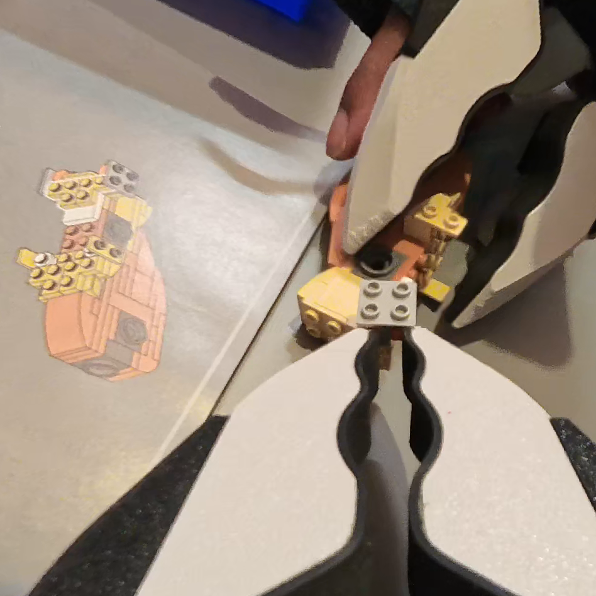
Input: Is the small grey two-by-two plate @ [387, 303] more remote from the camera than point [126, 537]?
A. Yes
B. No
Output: A. Yes
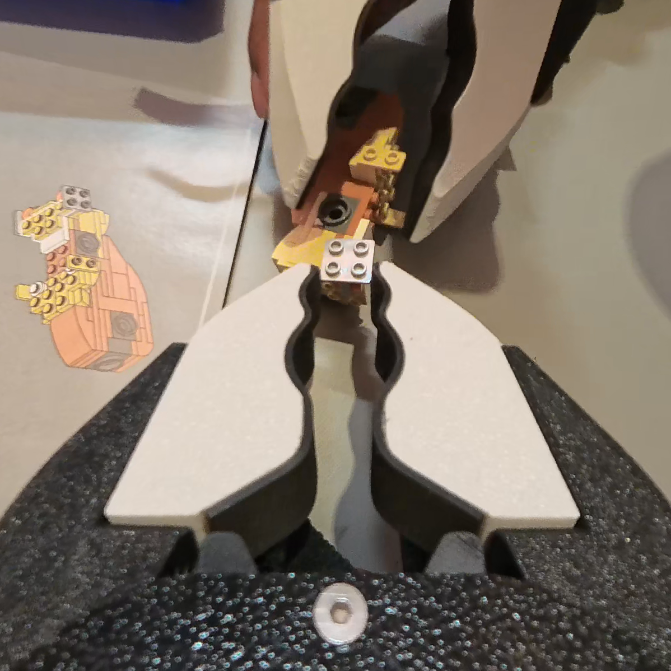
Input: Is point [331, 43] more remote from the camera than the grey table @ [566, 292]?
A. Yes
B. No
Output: B. No
